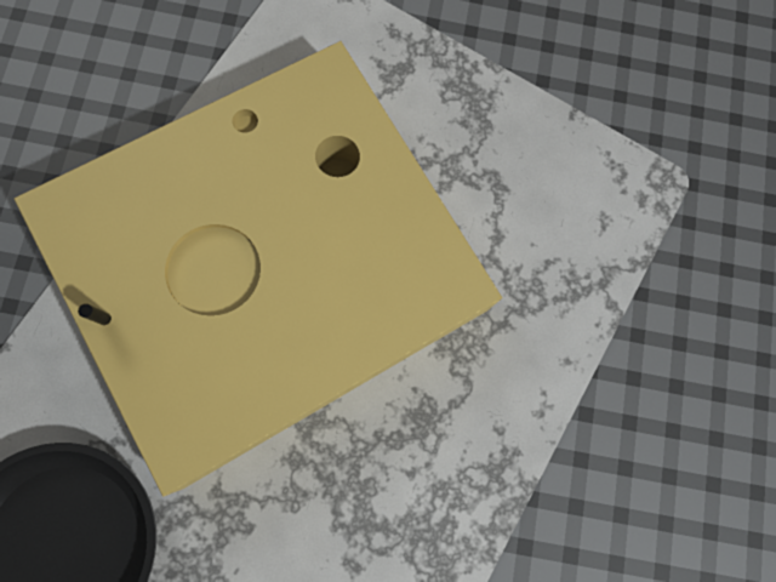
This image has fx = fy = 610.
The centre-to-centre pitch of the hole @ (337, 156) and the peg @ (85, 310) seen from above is 127 millimetres.
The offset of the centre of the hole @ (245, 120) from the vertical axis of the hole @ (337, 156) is 47 millimetres.
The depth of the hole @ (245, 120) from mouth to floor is 7 millimetres.
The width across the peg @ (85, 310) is 6 millimetres.
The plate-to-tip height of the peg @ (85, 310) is 20 millimetres.
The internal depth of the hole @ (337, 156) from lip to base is 26 millimetres.
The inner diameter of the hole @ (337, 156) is 21 millimetres.
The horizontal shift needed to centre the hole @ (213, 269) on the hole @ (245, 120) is 73 millimetres.
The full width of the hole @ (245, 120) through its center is 12 millimetres.
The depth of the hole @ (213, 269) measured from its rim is 4 millimetres.
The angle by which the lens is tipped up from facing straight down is 13 deg.
